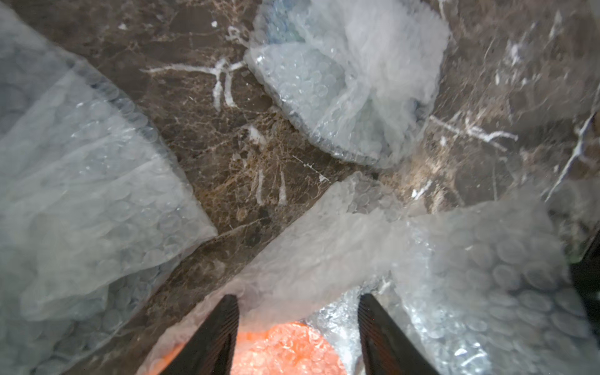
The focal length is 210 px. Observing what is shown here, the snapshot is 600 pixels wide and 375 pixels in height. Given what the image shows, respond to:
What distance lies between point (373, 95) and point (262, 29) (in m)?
0.084

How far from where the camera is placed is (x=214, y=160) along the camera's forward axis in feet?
0.469

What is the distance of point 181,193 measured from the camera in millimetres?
113

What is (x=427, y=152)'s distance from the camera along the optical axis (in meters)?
0.201

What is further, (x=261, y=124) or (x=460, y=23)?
(x=460, y=23)

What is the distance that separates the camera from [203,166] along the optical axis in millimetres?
141

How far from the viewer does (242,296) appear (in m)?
0.138

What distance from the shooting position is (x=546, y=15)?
0.272m

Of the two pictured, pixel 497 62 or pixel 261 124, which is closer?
pixel 261 124

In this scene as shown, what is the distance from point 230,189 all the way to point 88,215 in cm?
7.1

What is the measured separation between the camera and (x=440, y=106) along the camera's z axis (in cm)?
20.9

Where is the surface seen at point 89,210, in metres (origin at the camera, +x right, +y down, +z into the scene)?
(-0.096, 0.010, 0.097)

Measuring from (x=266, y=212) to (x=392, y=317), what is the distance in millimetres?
138

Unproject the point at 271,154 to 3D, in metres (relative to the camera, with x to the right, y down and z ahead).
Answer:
(-0.019, -0.023, 0.155)

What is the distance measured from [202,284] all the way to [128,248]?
0.167ft

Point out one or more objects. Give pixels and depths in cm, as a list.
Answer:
- plate [286,351]: 13.4 cm

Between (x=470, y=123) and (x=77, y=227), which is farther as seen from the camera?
(x=470, y=123)

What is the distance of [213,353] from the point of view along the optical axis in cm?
6.9
